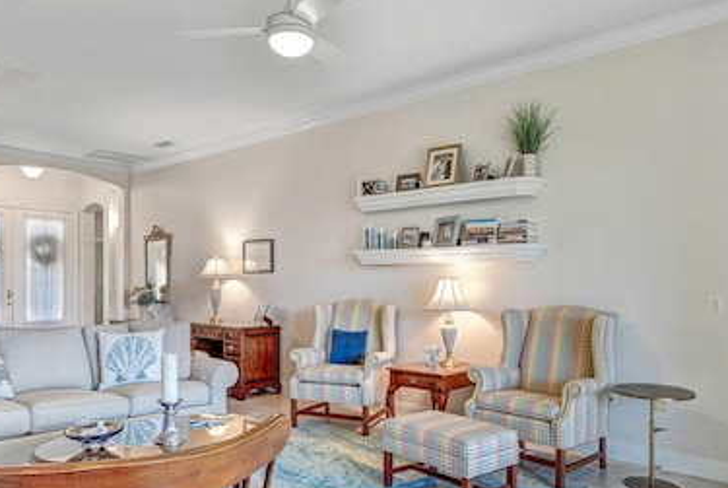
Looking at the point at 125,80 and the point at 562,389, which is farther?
the point at 125,80

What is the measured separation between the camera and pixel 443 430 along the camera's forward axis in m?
2.99

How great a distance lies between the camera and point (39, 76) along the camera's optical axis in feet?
15.9

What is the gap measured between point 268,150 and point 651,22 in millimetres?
3849

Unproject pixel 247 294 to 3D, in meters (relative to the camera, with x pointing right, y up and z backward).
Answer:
(-1.35, -0.60, -6.55)

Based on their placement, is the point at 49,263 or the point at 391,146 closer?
the point at 391,146

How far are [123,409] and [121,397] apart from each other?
0.08 meters

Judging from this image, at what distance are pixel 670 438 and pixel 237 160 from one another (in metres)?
5.13

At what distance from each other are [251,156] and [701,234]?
15.0ft

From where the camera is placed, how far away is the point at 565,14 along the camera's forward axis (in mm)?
3837

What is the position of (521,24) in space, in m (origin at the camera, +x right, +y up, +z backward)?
(1.02, 1.41, -3.96)

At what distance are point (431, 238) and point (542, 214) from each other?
0.93 m

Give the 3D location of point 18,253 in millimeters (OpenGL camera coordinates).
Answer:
(-5547, -177, -9090)

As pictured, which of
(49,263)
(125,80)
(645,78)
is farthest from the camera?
(49,263)

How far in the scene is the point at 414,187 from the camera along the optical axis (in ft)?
16.5

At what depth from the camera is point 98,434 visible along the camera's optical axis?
2624 millimetres

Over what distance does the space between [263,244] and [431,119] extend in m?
2.39

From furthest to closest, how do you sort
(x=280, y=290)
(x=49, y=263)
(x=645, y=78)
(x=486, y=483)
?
(x=49, y=263), (x=280, y=290), (x=645, y=78), (x=486, y=483)

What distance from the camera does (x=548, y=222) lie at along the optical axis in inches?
170

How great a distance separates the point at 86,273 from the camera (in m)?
9.54

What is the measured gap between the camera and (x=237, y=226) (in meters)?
6.71

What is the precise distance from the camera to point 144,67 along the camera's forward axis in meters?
4.61

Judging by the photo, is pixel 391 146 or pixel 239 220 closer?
pixel 391 146
